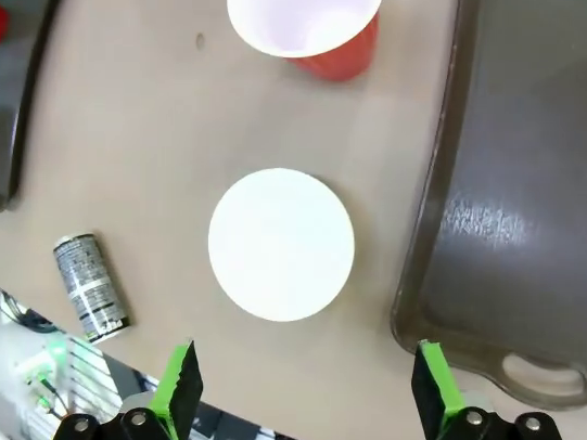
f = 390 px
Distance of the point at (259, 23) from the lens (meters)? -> 0.24 meters
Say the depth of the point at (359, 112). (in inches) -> 12 inches
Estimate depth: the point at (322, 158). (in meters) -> 0.32 meters
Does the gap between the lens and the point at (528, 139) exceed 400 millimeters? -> No
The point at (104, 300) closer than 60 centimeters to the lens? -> Yes
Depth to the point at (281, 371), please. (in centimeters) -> 34 centimeters
